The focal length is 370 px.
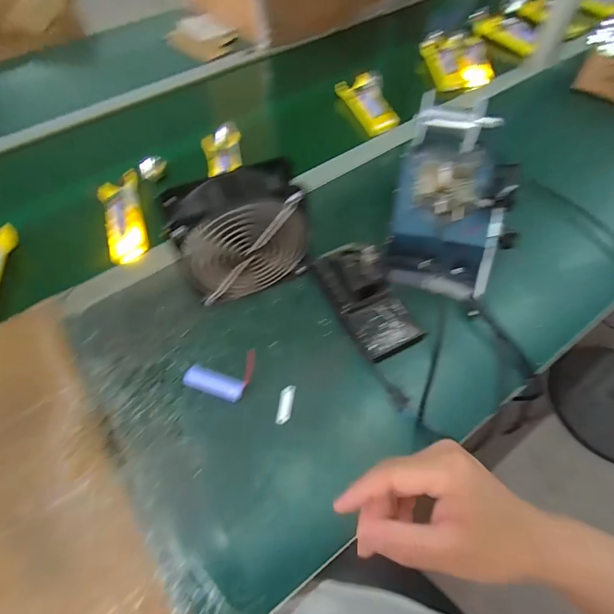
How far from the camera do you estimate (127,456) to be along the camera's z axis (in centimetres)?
36.9

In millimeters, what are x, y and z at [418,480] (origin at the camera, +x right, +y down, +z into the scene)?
(66, 102, 217)

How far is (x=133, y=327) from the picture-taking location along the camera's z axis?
447 millimetres

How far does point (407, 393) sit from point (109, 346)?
352mm

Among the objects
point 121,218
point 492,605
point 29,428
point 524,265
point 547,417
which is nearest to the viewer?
point 29,428

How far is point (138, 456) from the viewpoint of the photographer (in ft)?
1.213

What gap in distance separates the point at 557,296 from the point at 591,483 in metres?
0.805

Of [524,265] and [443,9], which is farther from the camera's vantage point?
[443,9]

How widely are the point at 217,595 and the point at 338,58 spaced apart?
3.620ft

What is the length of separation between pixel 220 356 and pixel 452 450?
0.899 ft

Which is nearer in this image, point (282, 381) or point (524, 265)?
point (282, 381)

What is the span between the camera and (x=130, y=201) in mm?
522

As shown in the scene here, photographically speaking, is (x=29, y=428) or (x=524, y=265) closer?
(x=29, y=428)

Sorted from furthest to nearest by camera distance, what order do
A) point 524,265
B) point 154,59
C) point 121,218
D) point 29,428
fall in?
point 154,59, point 524,265, point 121,218, point 29,428

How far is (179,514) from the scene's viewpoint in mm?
345

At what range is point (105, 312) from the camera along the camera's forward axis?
463 mm

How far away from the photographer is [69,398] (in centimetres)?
39.2

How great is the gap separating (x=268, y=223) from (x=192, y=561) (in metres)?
0.323

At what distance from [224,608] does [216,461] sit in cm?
11.8

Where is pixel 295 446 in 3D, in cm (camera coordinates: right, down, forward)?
(-1.2, 14.4, 37.9)

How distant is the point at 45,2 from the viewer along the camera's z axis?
0.772 metres

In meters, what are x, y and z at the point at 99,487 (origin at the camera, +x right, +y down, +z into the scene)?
(-0.197, 0.172, 0.348)

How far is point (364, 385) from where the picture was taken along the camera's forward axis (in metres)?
0.407
